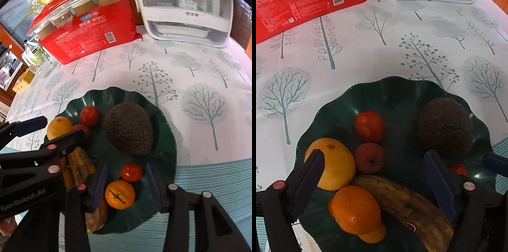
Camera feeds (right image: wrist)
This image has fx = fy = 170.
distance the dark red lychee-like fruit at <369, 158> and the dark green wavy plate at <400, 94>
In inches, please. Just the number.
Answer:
3.4
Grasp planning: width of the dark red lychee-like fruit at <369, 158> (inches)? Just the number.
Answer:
1.2
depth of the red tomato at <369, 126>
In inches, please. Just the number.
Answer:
6.9
